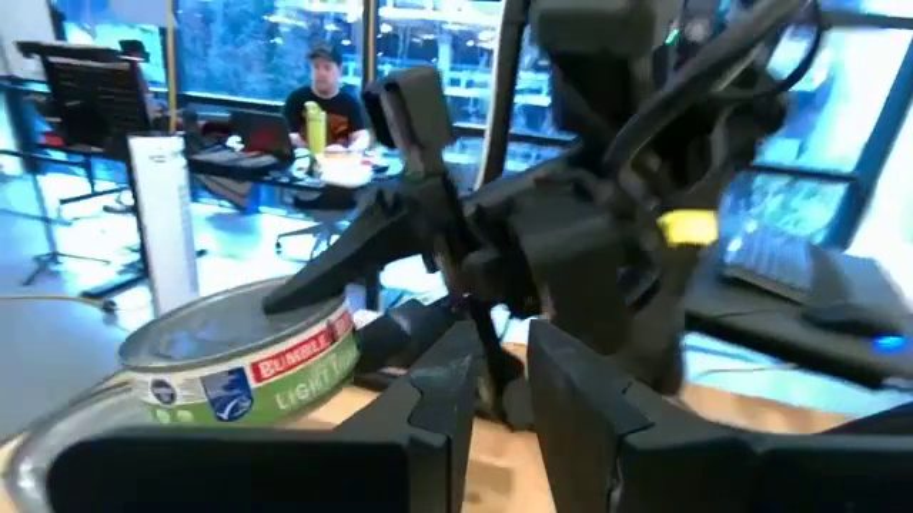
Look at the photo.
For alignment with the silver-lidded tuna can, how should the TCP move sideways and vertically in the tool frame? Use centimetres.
left: 9.4 / down: 3.5

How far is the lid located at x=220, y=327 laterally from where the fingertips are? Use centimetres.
left: 10.7

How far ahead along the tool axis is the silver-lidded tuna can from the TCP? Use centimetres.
4.5

